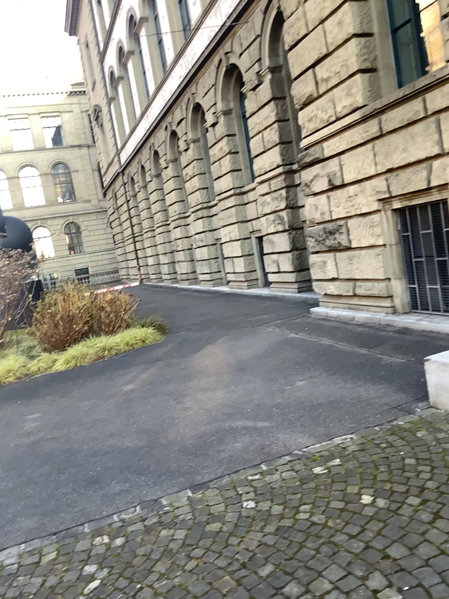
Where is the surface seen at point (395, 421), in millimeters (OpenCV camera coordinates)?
(1349, 1006, 3885)

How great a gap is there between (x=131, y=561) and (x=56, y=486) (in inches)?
54.4

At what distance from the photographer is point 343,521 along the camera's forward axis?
107 inches

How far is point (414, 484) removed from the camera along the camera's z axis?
9.75 ft

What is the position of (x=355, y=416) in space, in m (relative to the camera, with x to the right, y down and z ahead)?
(1.11, 1.04, 4.17)

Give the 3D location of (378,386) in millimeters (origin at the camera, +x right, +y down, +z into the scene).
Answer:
(1468, 879, 4672)

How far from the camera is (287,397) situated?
4.95 m

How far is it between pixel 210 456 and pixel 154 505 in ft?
2.40

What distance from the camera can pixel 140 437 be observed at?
4.55 m

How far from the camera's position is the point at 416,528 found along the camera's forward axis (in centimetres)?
255

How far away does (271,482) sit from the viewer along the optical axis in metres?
3.32

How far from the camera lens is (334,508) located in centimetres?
287

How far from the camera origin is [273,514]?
291 centimetres

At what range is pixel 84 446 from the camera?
179 inches

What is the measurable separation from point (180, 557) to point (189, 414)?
2307 mm
